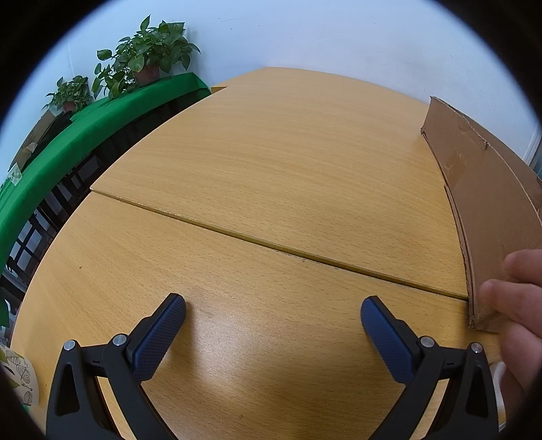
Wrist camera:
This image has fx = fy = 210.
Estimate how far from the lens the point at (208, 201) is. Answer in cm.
14.8 centimetres, roughly.
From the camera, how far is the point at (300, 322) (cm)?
The point at (300, 322) sits about 9.8 centimetres away.
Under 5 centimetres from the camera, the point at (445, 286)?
no
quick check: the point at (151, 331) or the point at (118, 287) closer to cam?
Closer: the point at (151, 331)
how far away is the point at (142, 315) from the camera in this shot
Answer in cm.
The depth is 9.6 centimetres.
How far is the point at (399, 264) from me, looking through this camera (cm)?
Depth: 11.5 centimetres.
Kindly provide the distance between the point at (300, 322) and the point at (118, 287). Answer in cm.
Roughly 11.4 centimetres.
